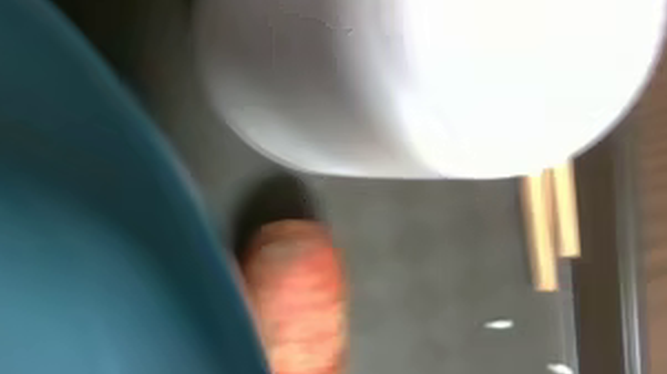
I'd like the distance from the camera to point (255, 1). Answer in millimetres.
~137 millimetres
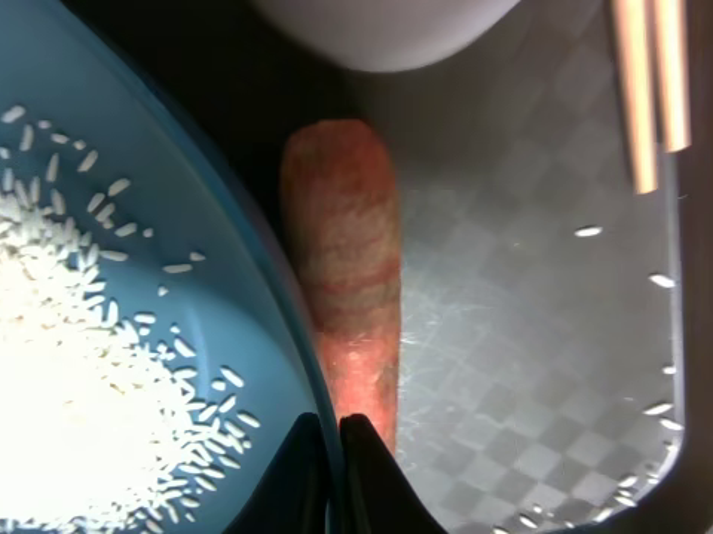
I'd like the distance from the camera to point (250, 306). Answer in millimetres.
~113 millimetres
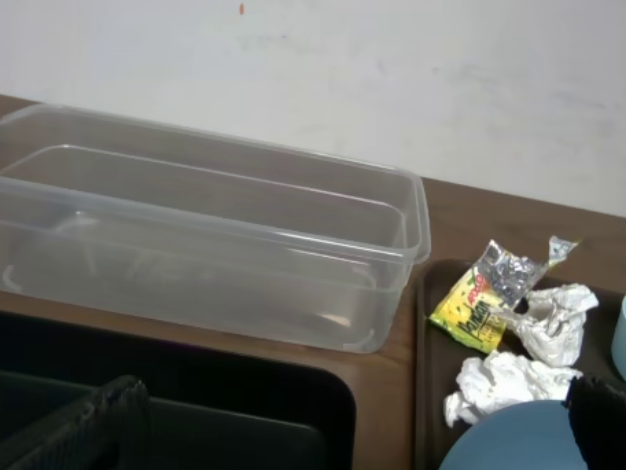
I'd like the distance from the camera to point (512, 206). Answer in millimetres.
~560 millimetres
